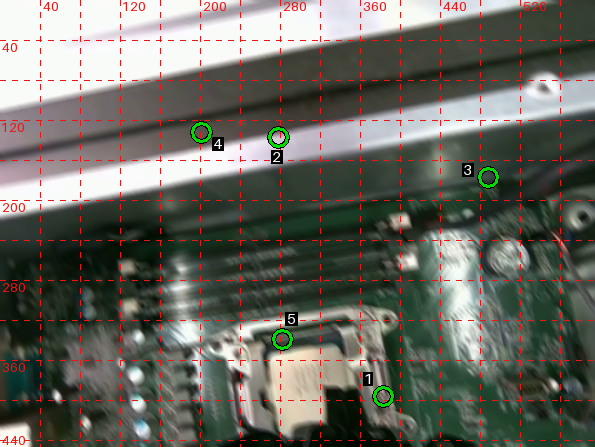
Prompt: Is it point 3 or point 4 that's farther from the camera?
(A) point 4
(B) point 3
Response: (B) point 3

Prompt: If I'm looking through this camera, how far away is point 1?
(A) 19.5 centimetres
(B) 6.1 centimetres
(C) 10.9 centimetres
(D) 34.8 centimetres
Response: (A) 19.5 centimetres

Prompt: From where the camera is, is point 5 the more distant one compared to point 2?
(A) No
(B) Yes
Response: (B) Yes

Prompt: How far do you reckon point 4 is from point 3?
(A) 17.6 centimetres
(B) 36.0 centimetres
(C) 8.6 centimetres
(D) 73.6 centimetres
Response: (A) 17.6 centimetres

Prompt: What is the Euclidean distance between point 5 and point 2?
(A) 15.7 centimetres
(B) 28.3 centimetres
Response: (A) 15.7 centimetres

